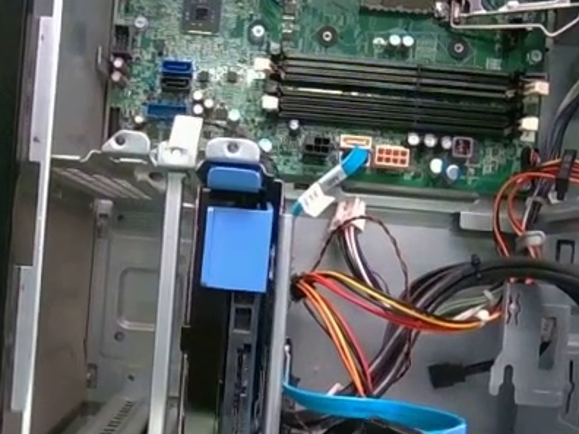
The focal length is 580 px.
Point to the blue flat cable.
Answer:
(380, 415)

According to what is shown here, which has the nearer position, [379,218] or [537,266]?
[537,266]

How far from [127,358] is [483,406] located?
0.214m

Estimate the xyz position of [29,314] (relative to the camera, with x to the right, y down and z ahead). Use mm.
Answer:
(-80, 30, 170)

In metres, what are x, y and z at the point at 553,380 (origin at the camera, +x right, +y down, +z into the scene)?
(0.132, 0.082, 0.292)

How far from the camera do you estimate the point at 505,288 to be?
0.962ft

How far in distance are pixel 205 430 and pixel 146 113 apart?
19.8 cm

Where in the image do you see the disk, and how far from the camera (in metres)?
(227, 385), 0.187 metres

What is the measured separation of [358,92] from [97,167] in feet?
0.587

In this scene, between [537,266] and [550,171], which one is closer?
[537,266]

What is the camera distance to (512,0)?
348 millimetres

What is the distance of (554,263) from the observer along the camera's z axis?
27.3 centimetres

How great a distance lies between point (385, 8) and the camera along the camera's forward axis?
0.341 metres

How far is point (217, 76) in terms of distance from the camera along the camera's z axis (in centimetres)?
33.2

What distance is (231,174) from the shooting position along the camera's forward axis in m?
0.181

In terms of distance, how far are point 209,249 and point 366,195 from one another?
17.7 cm

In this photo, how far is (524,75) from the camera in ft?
1.087

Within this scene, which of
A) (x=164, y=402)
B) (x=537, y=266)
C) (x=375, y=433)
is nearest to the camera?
(x=375, y=433)

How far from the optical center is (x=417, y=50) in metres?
0.342
